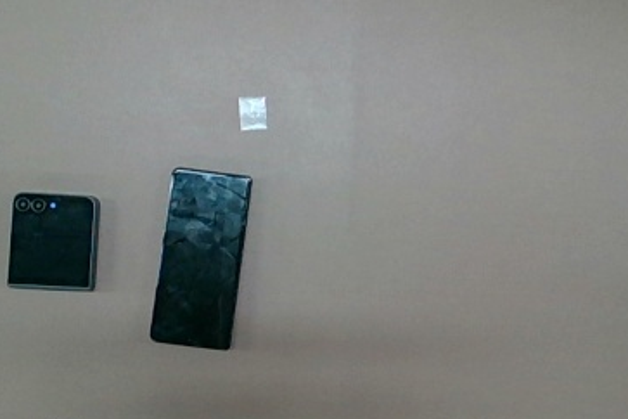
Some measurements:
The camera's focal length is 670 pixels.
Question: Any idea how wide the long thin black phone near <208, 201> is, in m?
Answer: 0.068

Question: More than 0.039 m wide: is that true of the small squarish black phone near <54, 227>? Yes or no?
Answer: yes

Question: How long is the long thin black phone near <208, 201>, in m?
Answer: 0.157

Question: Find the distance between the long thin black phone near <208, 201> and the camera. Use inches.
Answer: 23.7

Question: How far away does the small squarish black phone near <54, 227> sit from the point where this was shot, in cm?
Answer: 58.4

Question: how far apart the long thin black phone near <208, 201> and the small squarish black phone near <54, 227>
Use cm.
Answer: 13.5

